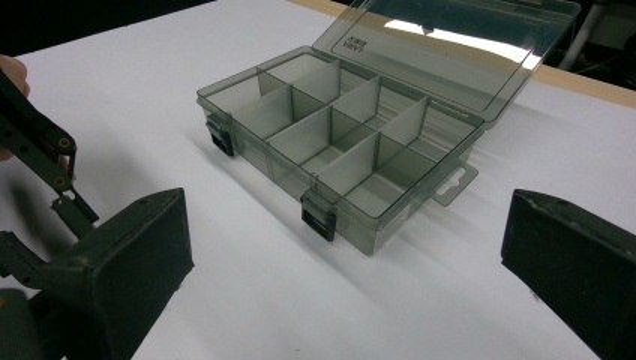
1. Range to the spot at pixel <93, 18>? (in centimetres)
67.7 centimetres
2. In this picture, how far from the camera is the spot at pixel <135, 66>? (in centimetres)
40.6 centimetres
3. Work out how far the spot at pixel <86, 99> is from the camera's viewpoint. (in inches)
14.0 inches
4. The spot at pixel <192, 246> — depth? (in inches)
8.5 inches
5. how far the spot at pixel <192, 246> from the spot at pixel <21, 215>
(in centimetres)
14.1 centimetres
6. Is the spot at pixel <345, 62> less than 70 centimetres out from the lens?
yep
